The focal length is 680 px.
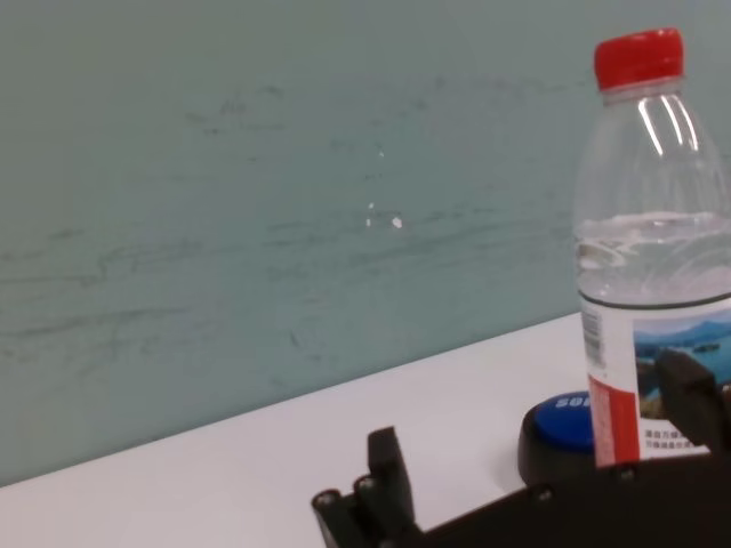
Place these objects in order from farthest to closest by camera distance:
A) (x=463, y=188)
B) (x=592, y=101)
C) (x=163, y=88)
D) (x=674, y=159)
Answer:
(x=592, y=101) > (x=463, y=188) > (x=163, y=88) > (x=674, y=159)

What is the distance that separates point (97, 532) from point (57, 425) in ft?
0.38

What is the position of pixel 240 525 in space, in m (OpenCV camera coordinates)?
(-0.075, 0.134, 0.389)

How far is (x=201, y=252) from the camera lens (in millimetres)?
510

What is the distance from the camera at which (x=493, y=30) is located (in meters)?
0.58

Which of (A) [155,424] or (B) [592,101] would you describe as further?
(B) [592,101]

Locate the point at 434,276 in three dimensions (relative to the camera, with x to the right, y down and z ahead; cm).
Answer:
(5.3, -0.9, 59.9)

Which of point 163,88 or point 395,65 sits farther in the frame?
point 395,65

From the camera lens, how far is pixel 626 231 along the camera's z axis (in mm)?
264

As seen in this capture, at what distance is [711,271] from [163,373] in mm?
386

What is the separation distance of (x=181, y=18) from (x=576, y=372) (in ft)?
1.27

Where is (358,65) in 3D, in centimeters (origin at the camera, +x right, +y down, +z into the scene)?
(-1.2, -17.2, 53.6)

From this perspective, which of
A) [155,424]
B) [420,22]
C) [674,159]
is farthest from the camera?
[420,22]

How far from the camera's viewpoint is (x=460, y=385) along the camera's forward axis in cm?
53.7

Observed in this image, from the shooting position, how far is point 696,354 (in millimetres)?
262

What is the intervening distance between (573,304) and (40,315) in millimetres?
468

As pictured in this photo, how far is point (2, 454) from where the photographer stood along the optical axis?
0.48 m

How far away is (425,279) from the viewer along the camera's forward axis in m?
0.60

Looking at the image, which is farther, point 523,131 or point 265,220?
point 523,131

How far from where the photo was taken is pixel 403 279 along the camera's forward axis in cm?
58.6

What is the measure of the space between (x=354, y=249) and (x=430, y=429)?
6.58 inches

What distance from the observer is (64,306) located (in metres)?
0.48

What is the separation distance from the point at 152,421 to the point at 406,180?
27.5cm
